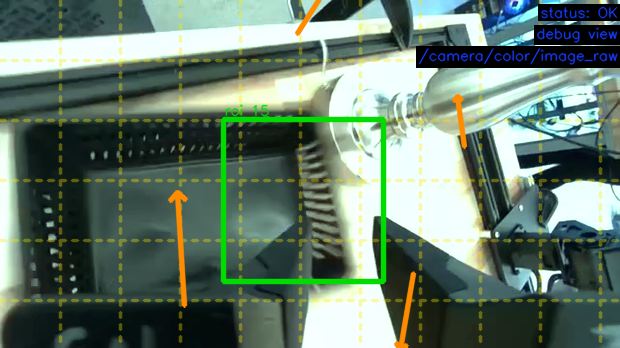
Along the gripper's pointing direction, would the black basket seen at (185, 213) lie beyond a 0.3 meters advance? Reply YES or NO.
NO

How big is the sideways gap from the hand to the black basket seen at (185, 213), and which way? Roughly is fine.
left: 0.11 meters

